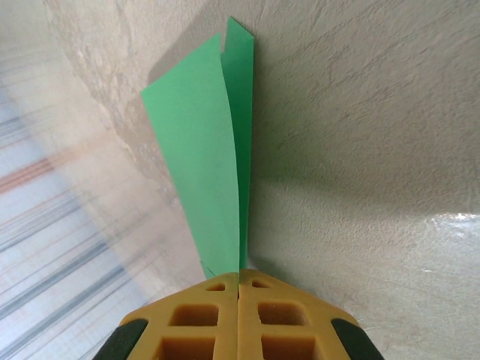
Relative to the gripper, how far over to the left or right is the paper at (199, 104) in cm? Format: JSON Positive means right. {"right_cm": -1.7}
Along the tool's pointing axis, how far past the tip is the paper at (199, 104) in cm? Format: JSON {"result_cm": 5.3}
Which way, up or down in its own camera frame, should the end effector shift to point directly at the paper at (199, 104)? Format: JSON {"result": "up"}
